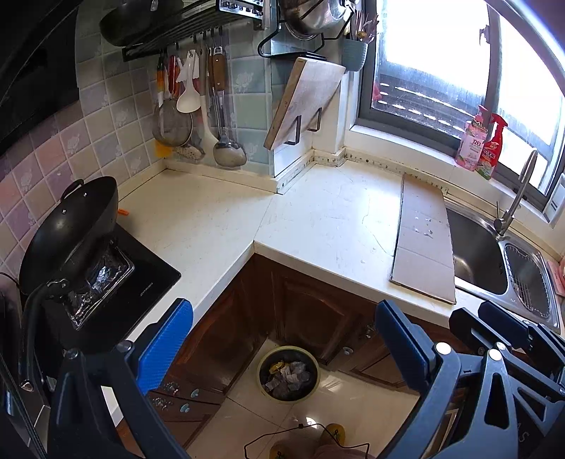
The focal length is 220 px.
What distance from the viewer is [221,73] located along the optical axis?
40.4cm

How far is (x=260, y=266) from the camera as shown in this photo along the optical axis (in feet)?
1.798

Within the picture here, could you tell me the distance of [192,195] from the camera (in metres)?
0.611

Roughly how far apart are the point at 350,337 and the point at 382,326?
0.536 metres

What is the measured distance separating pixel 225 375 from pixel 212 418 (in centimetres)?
36.0

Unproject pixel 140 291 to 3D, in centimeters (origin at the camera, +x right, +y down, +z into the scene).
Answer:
(-28.5, 10.6, 36.8)

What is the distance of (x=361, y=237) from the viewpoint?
1.570 ft

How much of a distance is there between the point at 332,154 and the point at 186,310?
2.422 feet

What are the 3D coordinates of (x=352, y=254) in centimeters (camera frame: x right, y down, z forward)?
(15.2, 3.2, 44.3)

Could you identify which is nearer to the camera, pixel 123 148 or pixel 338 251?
pixel 338 251

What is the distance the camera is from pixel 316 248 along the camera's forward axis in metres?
0.457

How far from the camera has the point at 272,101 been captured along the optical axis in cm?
43.5

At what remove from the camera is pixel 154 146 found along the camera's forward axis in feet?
2.230

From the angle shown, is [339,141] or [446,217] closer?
[446,217]

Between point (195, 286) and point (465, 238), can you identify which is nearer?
point (195, 286)

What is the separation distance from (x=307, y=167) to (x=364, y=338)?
56.7cm

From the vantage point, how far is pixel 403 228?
0.486 m

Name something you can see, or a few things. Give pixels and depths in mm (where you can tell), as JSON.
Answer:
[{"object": "sink", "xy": [476, 254]}, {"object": "white table", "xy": [317, 219], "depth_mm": 524}, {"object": "round trash bin", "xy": [289, 374], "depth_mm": 784}, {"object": "black wok", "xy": [71, 229]}]
